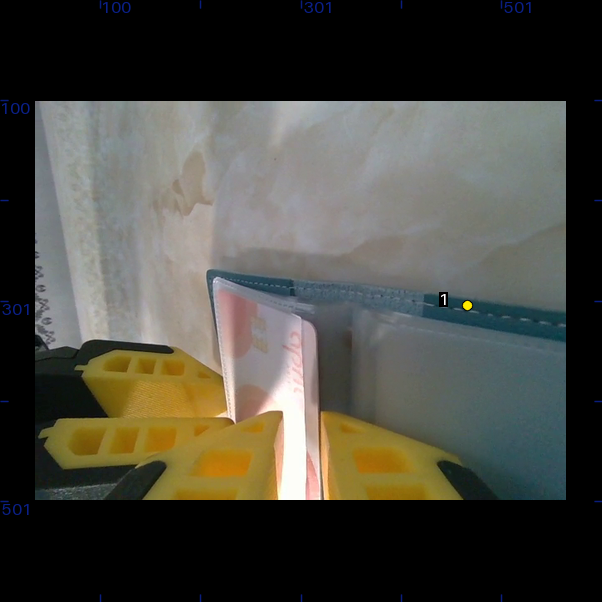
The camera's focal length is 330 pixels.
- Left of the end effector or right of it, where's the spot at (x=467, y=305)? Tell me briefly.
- Right, I think.
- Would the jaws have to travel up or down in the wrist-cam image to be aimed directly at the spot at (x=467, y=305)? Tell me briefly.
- Up.
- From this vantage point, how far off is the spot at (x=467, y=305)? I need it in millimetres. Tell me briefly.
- Approximately 70mm.
